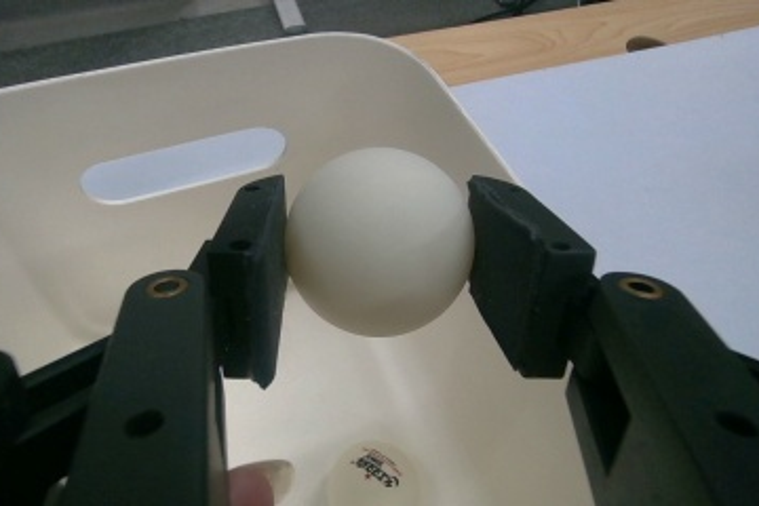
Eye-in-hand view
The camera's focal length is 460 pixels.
How wide does the cream ball measure?
Answer: Around 0.043 m
What's the depth of the cream ball in this frame?
Answer: Around 0.099 m
